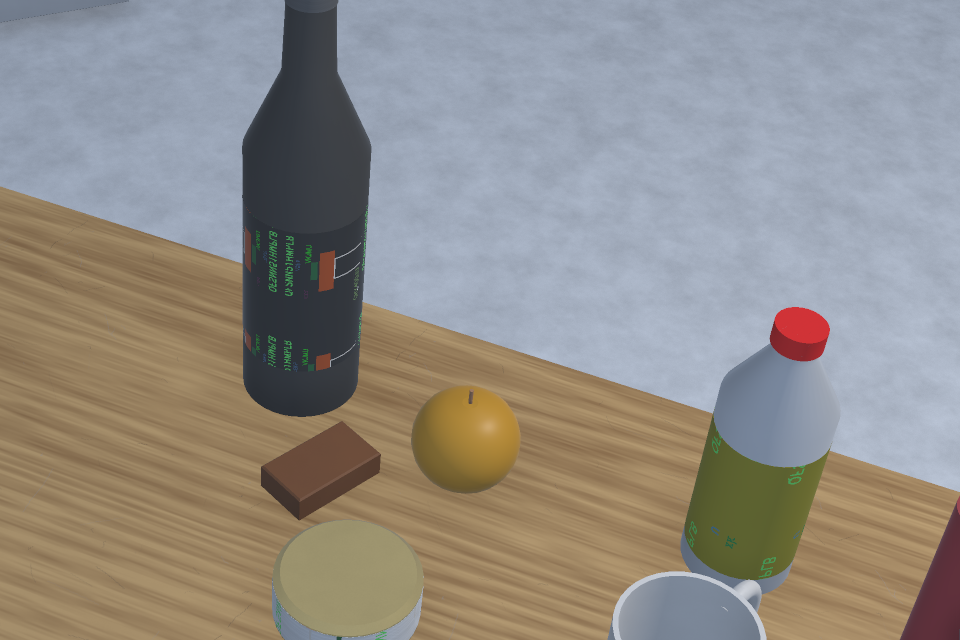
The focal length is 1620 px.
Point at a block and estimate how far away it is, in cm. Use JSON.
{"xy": [320, 470], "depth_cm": 98.6}
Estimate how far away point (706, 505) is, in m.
0.941
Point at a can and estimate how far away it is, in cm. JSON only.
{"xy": [347, 584], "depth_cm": 89.9}
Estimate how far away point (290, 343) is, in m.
1.005
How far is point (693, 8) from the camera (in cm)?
279.6
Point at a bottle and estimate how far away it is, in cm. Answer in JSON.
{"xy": [763, 457], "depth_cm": 89.2}
